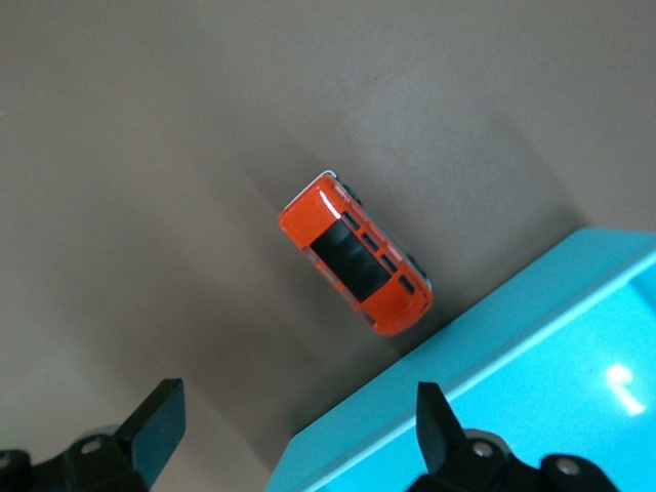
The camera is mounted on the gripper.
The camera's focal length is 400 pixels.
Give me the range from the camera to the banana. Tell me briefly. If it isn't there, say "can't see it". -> can't see it
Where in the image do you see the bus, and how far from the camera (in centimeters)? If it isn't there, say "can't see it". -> (354,256), 25.4 cm
